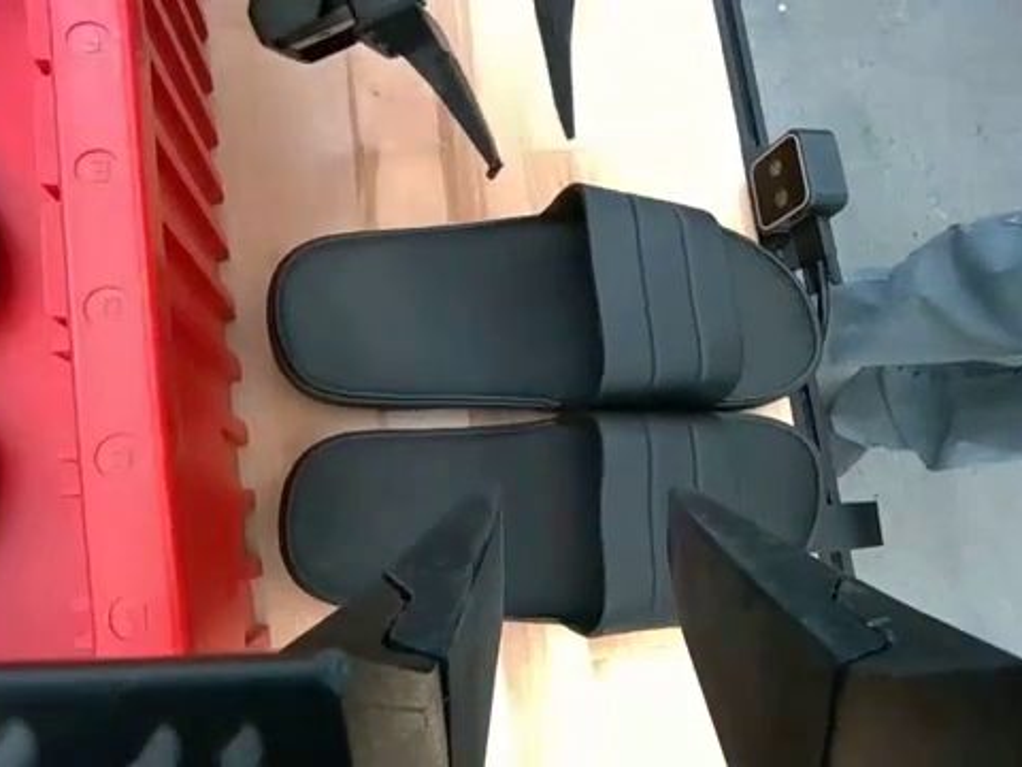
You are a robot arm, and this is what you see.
Q: Could you tell me the width of the black slide at (420, 290)? A rough figure will do. Tell me briefly.
A: 101 millimeters or so.
Q: How long is the black slide at (420, 290) please? A rough figure will do. Tell me briefly.
A: It comes to about 282 millimeters.
